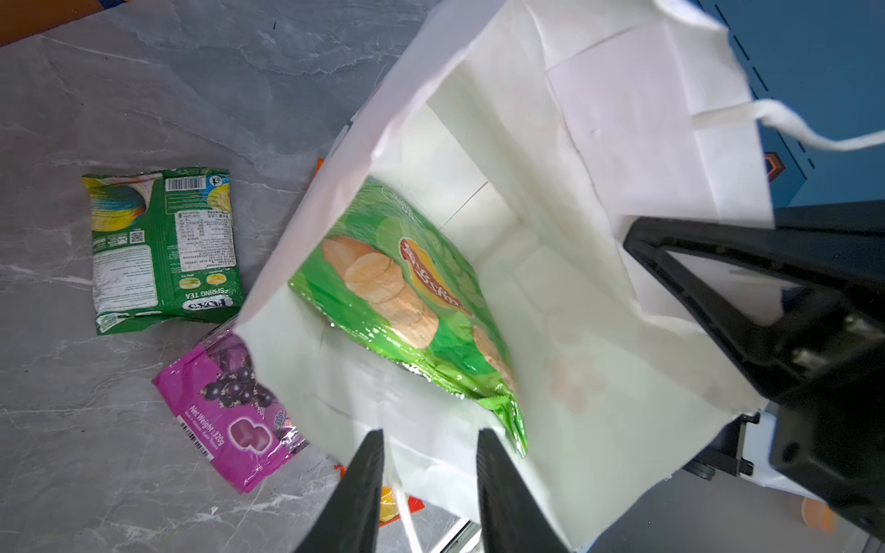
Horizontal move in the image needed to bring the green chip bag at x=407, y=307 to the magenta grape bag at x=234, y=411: left.
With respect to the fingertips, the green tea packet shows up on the left side of the frame.
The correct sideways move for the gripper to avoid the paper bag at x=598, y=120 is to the left.
